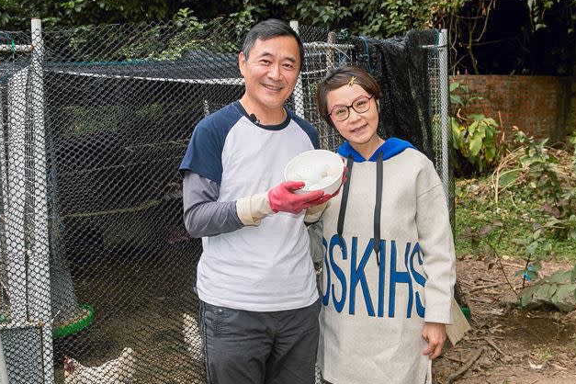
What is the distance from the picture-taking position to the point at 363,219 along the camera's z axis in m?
2.39

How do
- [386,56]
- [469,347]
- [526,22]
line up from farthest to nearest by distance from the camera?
[526,22] > [469,347] > [386,56]

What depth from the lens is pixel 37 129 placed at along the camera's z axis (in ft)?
9.25

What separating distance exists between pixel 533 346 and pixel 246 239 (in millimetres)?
3299

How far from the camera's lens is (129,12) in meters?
8.85

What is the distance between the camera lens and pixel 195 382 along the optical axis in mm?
3227

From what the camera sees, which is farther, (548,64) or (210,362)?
(548,64)

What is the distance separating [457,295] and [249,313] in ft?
10.0

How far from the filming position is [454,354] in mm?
4677

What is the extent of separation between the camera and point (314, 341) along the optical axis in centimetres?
229

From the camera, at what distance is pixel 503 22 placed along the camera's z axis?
11020mm

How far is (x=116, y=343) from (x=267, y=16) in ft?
22.1

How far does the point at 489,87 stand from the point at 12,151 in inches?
321

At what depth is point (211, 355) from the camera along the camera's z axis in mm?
2147

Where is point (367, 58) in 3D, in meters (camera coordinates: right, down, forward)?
(0.42, -0.70, 3.68)

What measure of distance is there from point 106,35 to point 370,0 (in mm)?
6954

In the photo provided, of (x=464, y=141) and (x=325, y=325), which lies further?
(x=464, y=141)

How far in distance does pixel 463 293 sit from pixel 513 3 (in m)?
6.43

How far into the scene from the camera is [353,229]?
2.40 meters

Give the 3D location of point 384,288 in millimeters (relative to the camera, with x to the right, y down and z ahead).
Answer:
(330, 329, 2392)

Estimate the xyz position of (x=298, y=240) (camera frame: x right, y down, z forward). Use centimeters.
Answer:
(3, 16, 224)

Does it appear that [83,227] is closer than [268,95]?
No

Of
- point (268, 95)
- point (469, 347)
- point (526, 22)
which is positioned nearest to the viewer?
point (268, 95)
